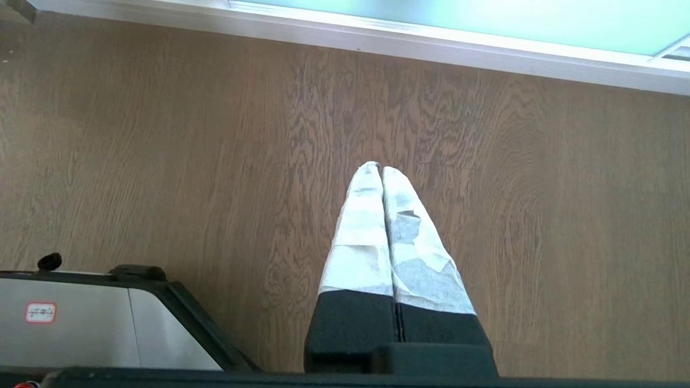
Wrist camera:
**Question:** How far is the wooden floor seen at (161, 161) from point (165, 59) (mm)?
**Answer:** 219mm

**Question:** Distance of the wooden floor seen at (161, 161) from the lens (mm)?
**Answer:** 680mm

**Question:** How far away from the viewer does point (423, 187) sit (mm)?
**Answer:** 696mm

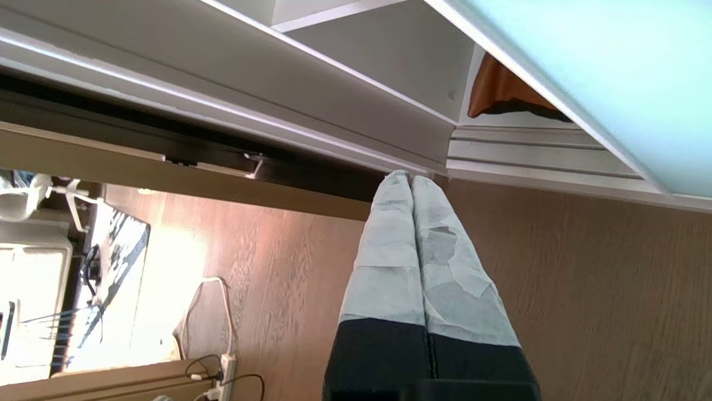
**Question:** How far is point (251, 35) from point (157, 76) (mm)?
**Answer:** 142mm

**Question:** Distance of point (277, 380) from the lens (mm)?
**Answer:** 1302mm

**Question:** How far away from the viewer does point (627, 150) sit (mm)?
**Answer:** 396mm

